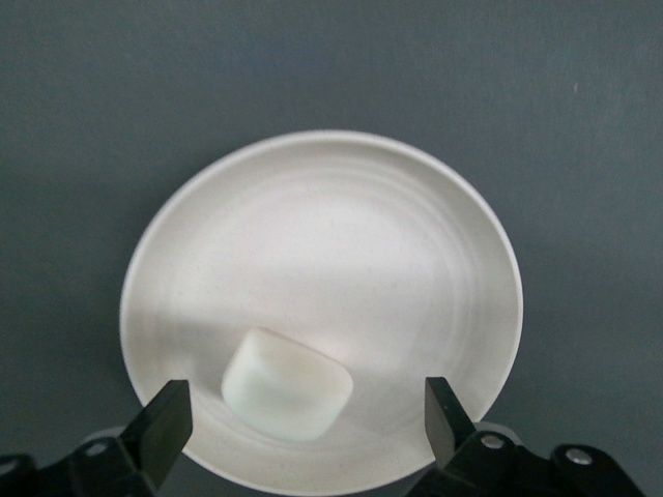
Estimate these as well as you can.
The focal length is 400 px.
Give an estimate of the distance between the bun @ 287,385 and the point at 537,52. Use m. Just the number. 0.217
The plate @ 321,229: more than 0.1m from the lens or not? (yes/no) Yes.
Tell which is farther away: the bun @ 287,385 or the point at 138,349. bun @ 287,385
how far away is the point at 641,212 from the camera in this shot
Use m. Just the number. 0.225
